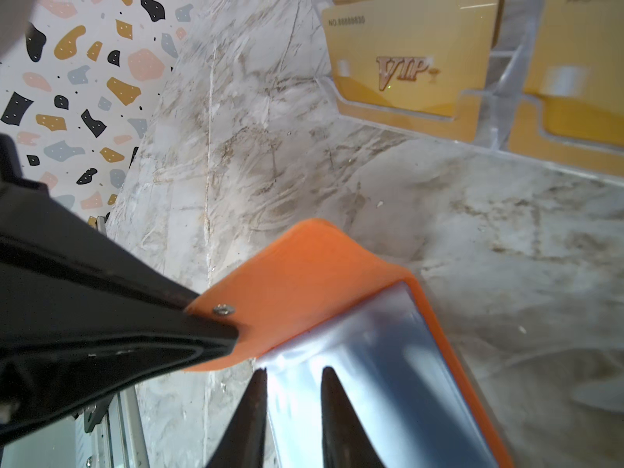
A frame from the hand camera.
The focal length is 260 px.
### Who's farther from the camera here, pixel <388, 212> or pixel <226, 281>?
That's pixel <388, 212>.

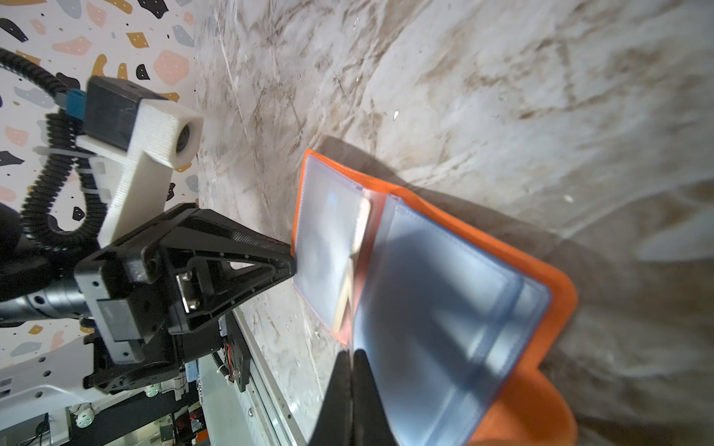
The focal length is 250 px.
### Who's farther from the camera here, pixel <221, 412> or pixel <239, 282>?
That's pixel <221, 412>.

